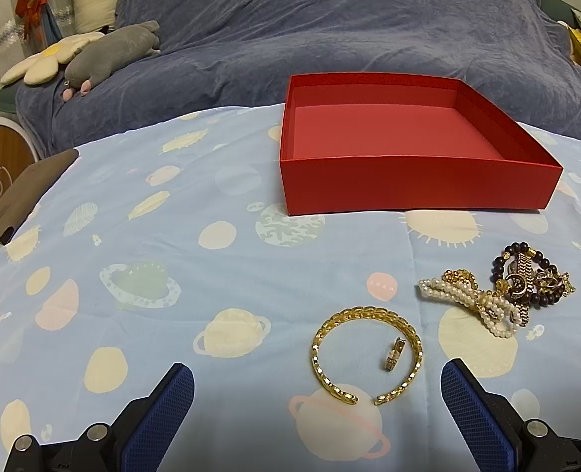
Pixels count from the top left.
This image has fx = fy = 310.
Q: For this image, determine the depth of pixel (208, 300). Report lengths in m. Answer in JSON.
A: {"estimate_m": 0.188}
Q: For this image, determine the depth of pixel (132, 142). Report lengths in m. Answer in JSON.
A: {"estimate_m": 0.400}
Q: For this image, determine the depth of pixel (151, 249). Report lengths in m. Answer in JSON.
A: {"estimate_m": 0.228}
